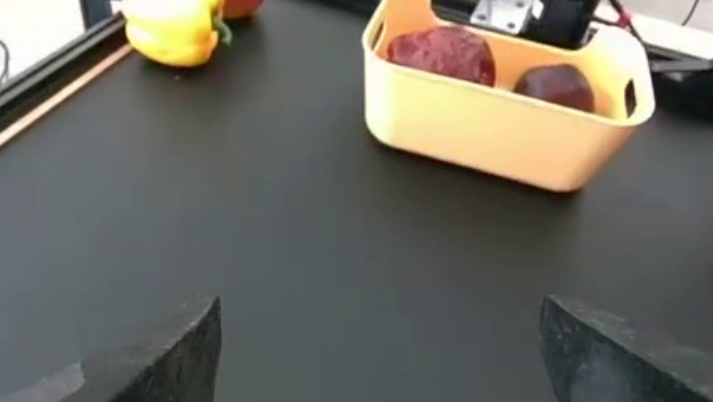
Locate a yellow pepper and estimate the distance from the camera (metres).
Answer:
(176, 17), 0.438 metres

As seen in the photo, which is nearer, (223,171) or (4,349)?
(4,349)

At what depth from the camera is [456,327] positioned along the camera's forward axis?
0.325 metres

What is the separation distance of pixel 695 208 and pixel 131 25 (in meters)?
0.477

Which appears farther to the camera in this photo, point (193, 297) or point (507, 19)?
point (507, 19)

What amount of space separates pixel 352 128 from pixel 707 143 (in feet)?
1.046

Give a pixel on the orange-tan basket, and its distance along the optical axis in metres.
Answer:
(507, 101), 0.372 metres

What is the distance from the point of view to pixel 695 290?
0.372m

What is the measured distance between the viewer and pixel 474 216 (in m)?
0.393

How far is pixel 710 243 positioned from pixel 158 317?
389 mm

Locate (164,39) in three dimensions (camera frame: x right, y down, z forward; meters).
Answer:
(-0.159, -0.133, 0.446)

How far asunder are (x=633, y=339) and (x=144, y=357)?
0.240 feet

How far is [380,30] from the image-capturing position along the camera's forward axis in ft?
1.422

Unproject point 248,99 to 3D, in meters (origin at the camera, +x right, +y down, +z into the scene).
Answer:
(-0.091, -0.085, 0.456)

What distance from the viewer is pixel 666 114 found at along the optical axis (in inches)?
20.41

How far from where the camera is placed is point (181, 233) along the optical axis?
1.141 feet

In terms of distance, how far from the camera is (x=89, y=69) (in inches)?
18.01

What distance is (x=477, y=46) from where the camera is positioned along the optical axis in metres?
0.422

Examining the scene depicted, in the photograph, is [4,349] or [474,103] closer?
[4,349]
